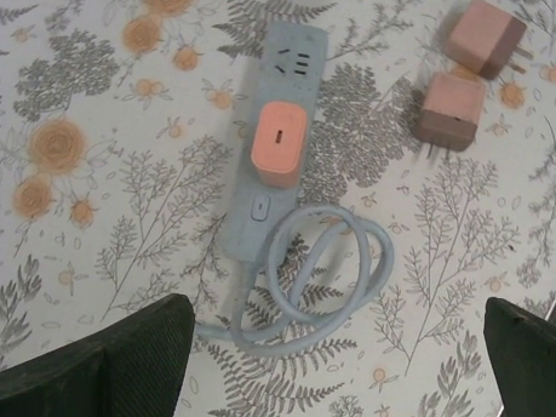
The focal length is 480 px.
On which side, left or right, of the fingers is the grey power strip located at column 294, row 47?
left
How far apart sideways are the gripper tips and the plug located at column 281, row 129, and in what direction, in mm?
left 33 mm
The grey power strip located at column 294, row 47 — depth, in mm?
approximately 335 mm
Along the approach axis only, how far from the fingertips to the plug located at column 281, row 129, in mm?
approximately 151 mm
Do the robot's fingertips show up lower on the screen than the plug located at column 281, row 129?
yes
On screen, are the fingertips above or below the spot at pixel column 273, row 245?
below
